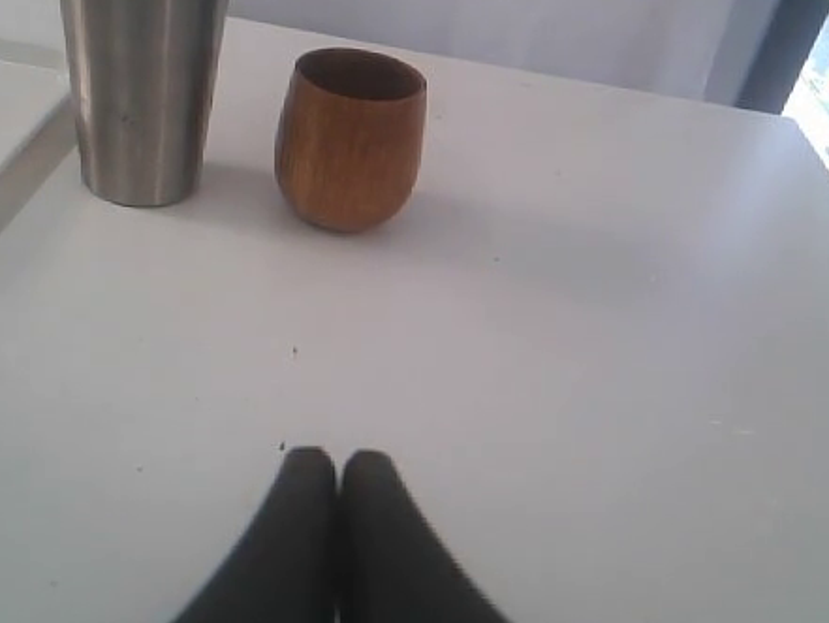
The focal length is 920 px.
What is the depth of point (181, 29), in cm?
42.1
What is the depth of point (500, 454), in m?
0.371
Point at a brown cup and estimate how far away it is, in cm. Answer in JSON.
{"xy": [350, 138], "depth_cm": 44.9}
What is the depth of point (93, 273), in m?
0.436
